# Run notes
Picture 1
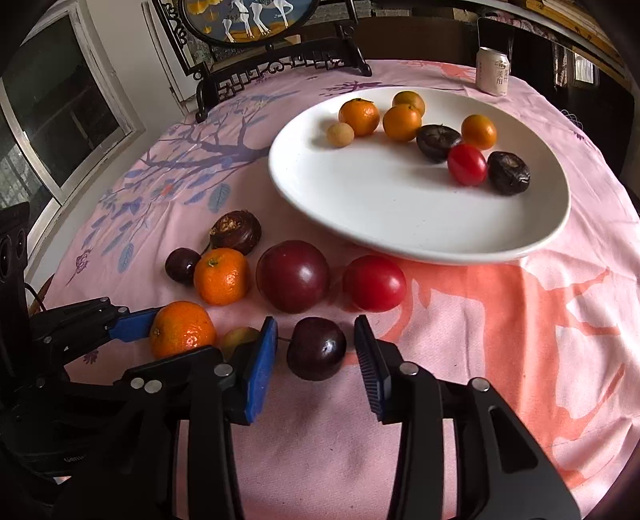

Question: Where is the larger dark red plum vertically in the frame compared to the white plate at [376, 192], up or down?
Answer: down

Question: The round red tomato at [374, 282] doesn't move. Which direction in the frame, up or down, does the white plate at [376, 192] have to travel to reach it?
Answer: down

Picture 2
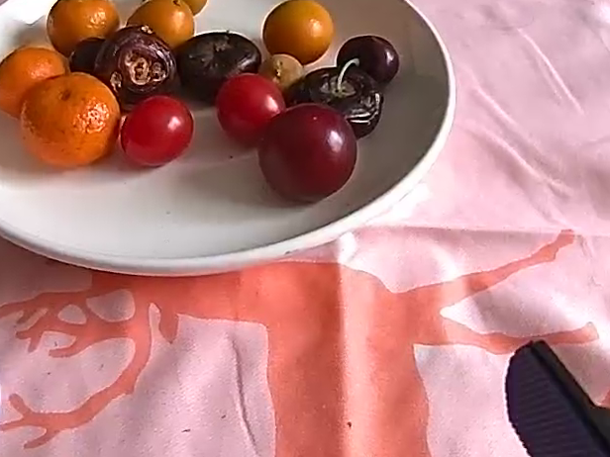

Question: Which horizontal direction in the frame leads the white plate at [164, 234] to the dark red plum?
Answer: right

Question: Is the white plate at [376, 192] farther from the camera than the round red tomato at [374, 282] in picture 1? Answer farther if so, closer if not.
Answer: farther

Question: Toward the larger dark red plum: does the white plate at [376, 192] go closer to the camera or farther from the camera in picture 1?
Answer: closer

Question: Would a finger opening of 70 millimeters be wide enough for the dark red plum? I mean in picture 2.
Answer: yes

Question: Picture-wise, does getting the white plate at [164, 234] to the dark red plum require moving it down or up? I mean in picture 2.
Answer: up

